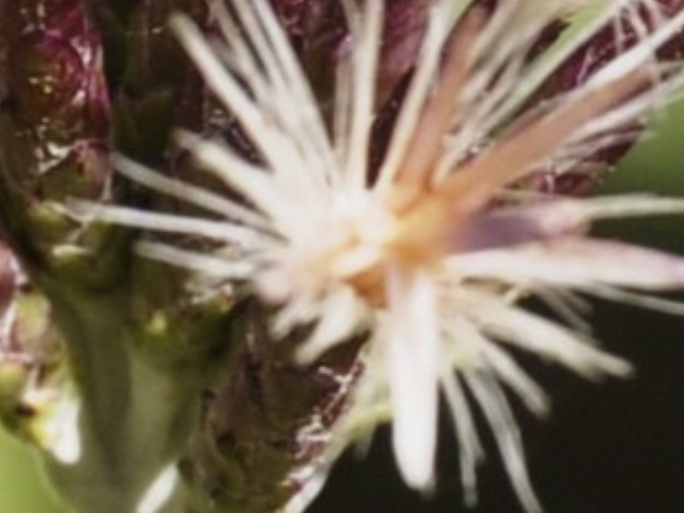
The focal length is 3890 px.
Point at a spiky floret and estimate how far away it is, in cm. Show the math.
Location: (414, 208)
Endpoints: (182, 38), (619, 361)
Apparent span = sqrt((619 - 182)**2 + (361 - 38)**2) = 543 px
Physical span ~ 1.0 cm
Distance = focal length * physical span / apparent span = 3890 * 1.0 / 543 = 7.2 cm
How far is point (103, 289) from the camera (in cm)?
8.4
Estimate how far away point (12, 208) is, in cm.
8.4
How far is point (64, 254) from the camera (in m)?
0.083
